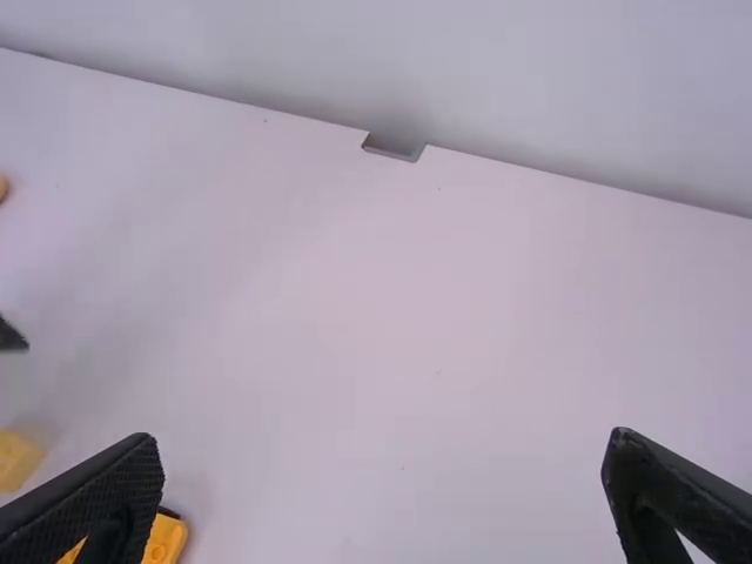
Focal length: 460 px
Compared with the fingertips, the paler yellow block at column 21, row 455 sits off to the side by 0.250 meters to the left.
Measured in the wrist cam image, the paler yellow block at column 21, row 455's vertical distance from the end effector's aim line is 0.171 meters down.
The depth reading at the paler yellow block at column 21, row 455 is 0.318 meters.
